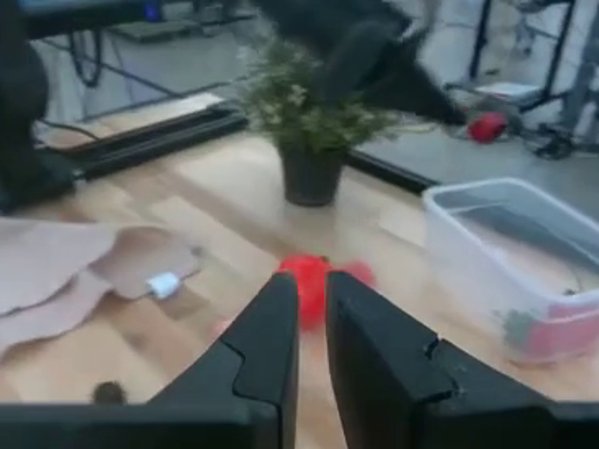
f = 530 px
In the approach direction, what's the distance between the fingertips and the potted plant? A rough figure will do. Answer: roughly 43 cm
which way to nudge the arm for the potted plant, left or right Answer: right
